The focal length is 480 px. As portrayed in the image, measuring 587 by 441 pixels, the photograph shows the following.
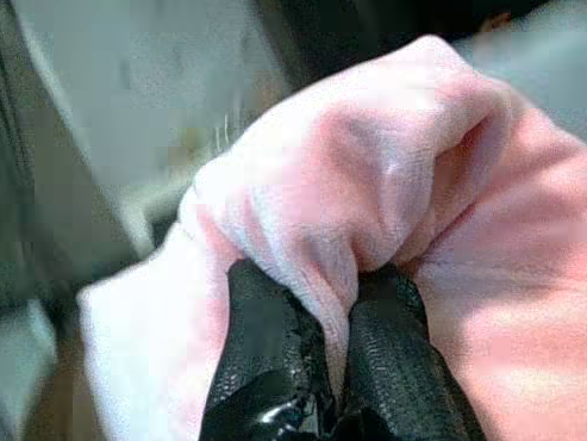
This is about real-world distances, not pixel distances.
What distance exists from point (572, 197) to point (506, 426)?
0.054m

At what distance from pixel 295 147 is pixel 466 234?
0.157 feet

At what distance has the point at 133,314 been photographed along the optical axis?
0.443 feet

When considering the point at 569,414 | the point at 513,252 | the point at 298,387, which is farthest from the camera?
the point at 513,252

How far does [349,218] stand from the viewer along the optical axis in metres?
0.077

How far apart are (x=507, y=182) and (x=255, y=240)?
0.060 meters

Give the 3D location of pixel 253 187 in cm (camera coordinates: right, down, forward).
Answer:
(-0.7, -0.5, 8.0)

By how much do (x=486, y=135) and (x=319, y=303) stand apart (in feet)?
0.176

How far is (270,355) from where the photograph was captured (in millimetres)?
64

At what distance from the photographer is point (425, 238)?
97 mm

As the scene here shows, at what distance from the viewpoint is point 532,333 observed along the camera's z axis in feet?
0.302

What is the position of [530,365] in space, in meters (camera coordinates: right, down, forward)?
(0.043, 0.026, 0.088)

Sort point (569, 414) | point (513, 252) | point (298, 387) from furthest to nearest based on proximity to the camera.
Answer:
point (513, 252) → point (569, 414) → point (298, 387)

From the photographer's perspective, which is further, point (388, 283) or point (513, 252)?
point (513, 252)

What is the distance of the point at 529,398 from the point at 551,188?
1.89 inches

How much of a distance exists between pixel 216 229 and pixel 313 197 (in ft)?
0.103

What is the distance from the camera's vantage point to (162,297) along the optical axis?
0.414 feet

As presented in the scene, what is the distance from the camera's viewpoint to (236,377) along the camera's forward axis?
0.063m

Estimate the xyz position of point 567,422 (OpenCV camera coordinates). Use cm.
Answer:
(4.5, 3.3, 8.0)

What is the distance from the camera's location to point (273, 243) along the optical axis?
0.253 ft

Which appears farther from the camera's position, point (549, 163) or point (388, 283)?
point (549, 163)

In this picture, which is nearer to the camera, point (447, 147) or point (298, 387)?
point (298, 387)

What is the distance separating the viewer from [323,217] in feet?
0.247
